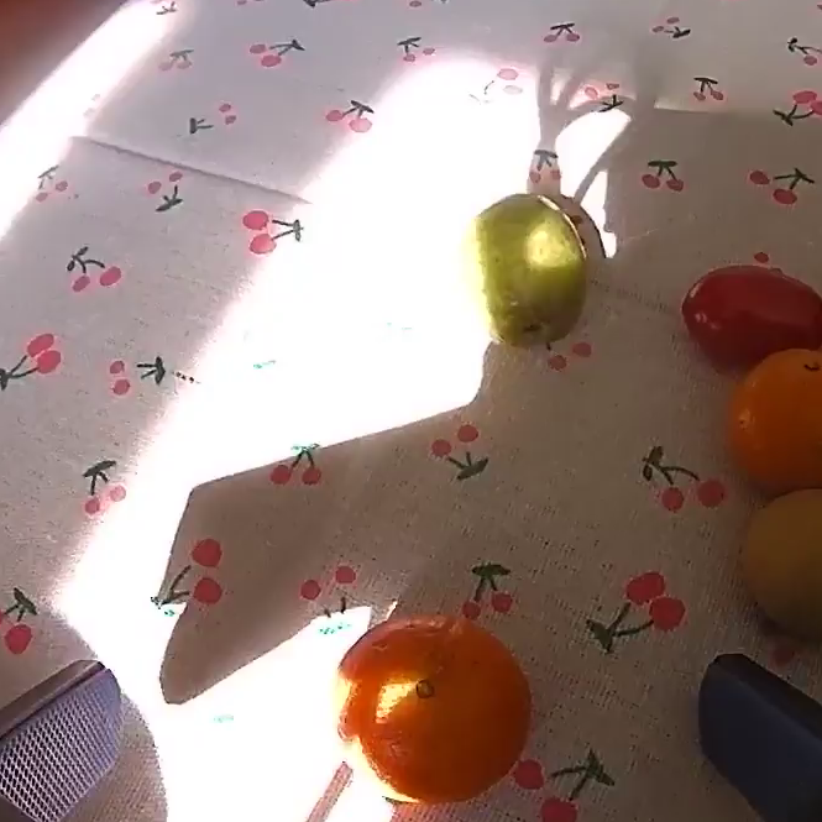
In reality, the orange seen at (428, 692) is 3.1 centimetres wide.
